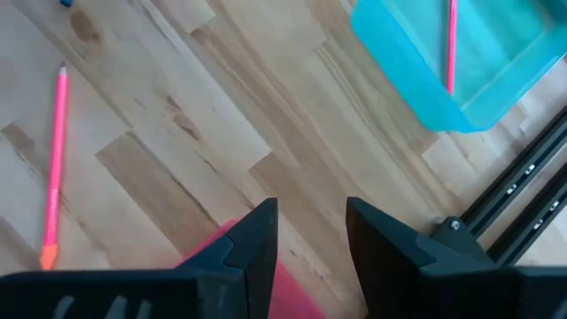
Suppose the arm on whichever side of the frame is closer handles the pink pencil at x=452, y=53. Is that the right-side arm? Return JSON.
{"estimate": "yes"}
To slide the salmon-pink pencil at x=50, y=249 toward the centre of the photo, which side of it should you push on, left or right? Return JSON.
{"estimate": "left"}
Sweeping your eyes across this photo in one direction, from which side, right or left, should you start so that the pink pencil at x=452, y=53 is seen before the salmon-pink pencil at x=50, y=249? Return JSON.
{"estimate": "right"}
